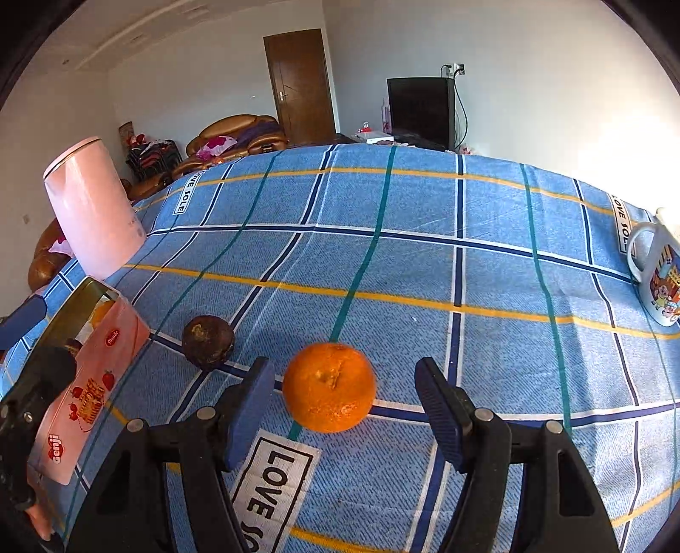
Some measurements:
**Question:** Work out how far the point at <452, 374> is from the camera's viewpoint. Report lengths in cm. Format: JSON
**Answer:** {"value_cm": 13.7}

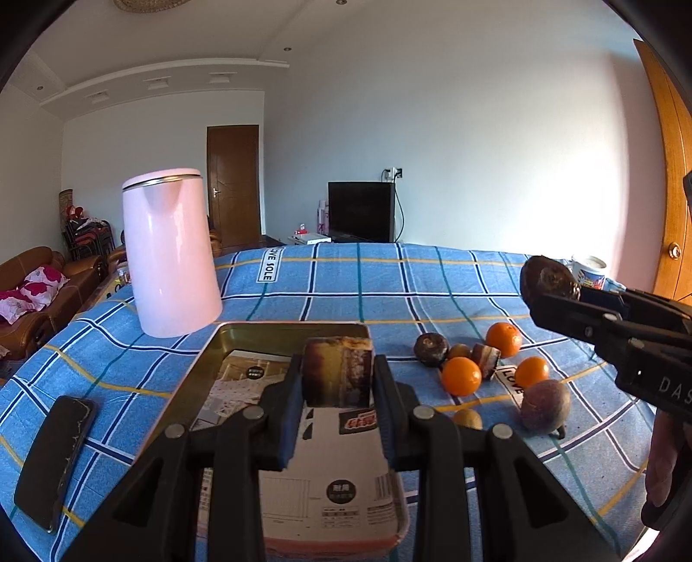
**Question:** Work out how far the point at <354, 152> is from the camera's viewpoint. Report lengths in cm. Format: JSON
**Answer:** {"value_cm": 201.4}

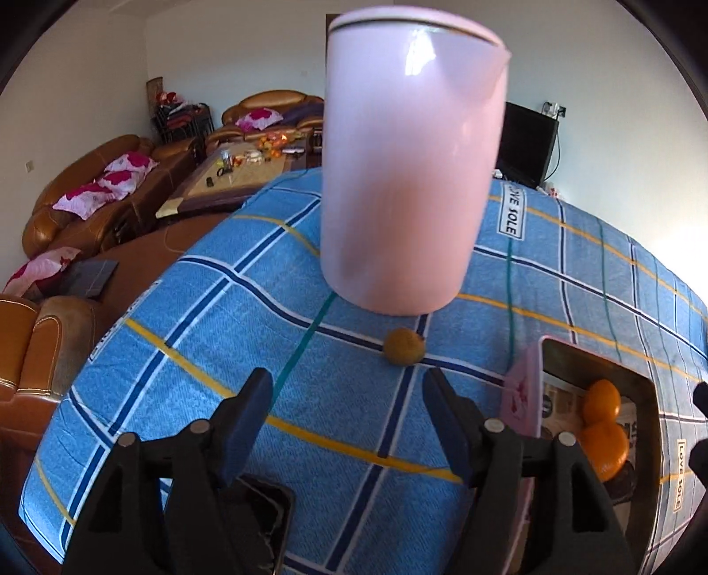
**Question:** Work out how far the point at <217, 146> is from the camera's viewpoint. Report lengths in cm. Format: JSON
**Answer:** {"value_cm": 240.1}

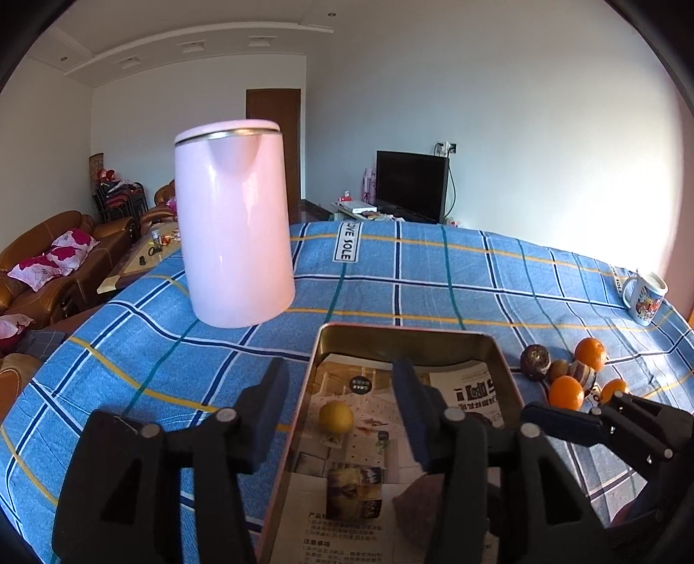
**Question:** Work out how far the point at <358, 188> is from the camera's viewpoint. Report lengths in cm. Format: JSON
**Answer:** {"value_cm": 269.6}

